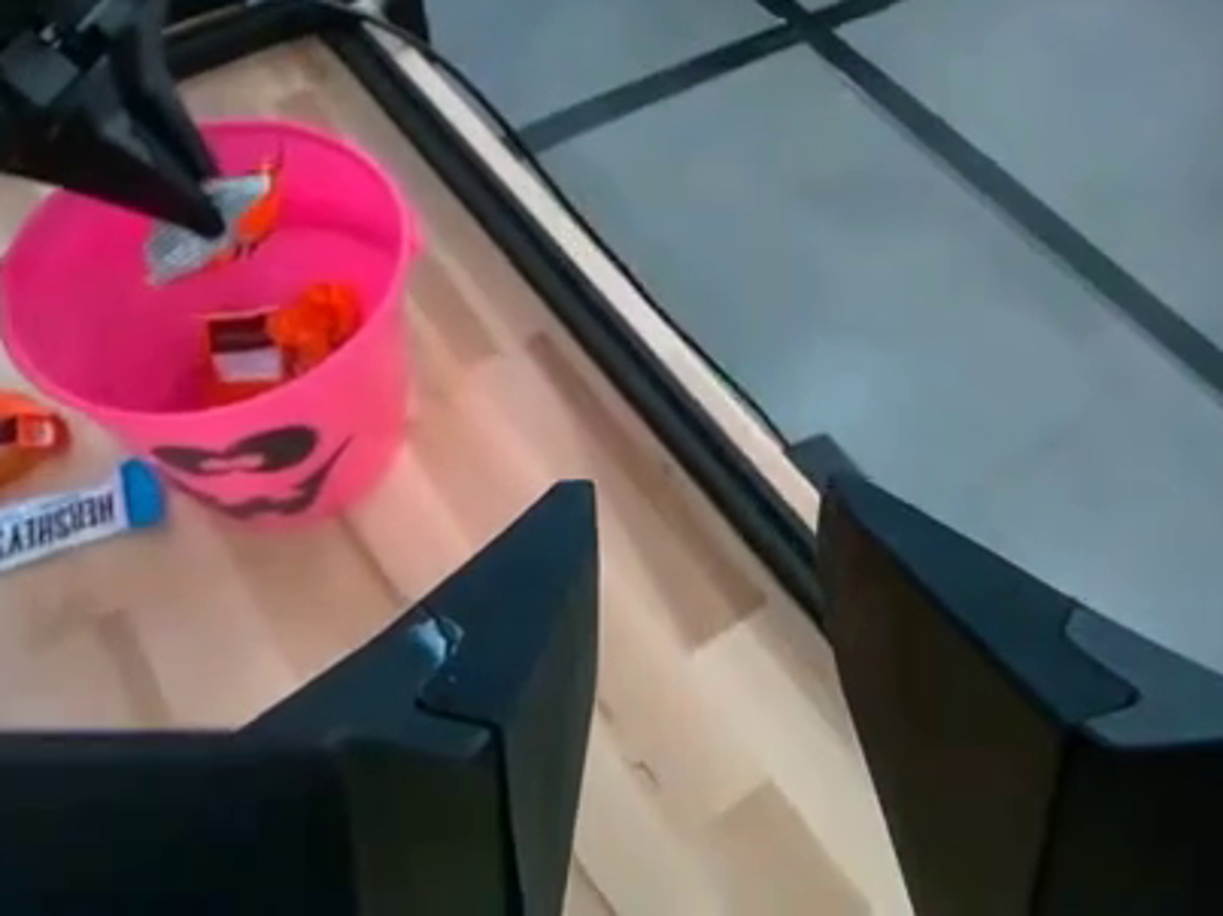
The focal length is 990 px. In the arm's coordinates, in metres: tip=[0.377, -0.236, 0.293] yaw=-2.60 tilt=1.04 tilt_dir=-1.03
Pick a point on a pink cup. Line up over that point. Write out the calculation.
Pink cup: pixel (277, 459)
Going straight down, the gripper lands: below the image
Gap right in the image: about -0.145 m
Gap up in the image: about 0.147 m
Image right, in the arm's axes = (cos(yaw), sin(yaw)) = (cos(-2.60), sin(-2.60)) = (-0.857, -0.516)
Image up, in the arm's axes = (-sin(yaw), cos(yaw)) = (0.516, -0.857)
Move = gap right * image right + gap up * image up = -0.145 * (-0.857, -0.516) + 0.147 * (0.516, -0.857) = (0.200, -0.051) m
New position = tip + move = (0.377, -0.236) + (0.200, -0.051) = (0.577, -0.287) m
Length of the move = sqrt(0.200^2 + (-0.051)^2) = 0.206 m
Lined up before moving (within 0.02 m)? 0.206 >= 0.02, so no
